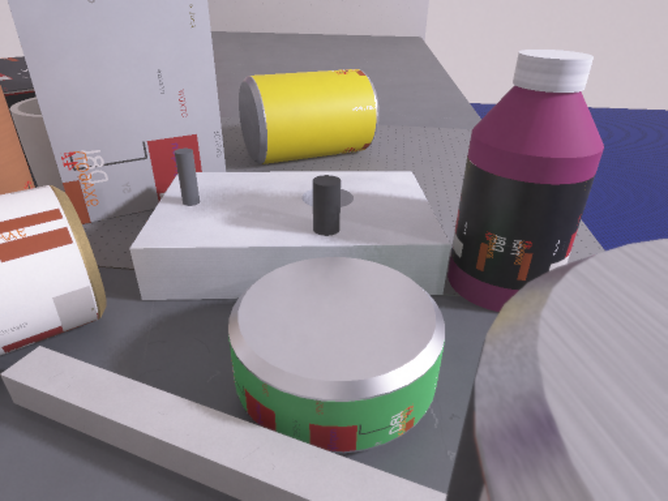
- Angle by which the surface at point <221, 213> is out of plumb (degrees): 90
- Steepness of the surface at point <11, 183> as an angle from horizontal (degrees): 90
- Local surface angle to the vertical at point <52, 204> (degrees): 70
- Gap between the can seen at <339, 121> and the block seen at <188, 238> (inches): 2.8
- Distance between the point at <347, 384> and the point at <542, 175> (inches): 4.9
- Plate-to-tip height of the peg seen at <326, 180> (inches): 1.1
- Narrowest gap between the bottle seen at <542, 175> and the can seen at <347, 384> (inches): 1.8
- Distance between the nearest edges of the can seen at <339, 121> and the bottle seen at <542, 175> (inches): 6.8
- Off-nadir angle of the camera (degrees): 59
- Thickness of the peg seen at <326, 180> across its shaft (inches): 0.6
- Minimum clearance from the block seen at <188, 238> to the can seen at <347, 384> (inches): 0.4
